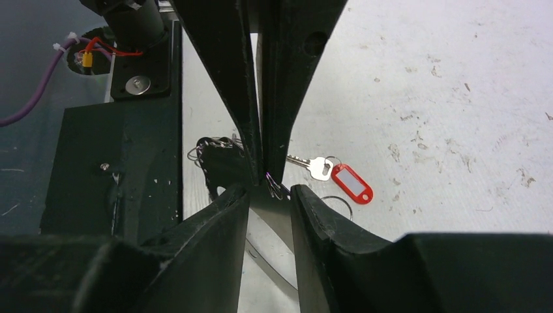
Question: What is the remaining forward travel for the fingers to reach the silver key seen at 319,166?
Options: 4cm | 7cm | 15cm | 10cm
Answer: 10cm

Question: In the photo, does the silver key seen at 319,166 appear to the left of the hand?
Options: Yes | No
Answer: No

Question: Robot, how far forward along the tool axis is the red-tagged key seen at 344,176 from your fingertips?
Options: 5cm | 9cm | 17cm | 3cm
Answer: 9cm

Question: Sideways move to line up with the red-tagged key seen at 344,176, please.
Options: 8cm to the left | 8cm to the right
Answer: 8cm to the right

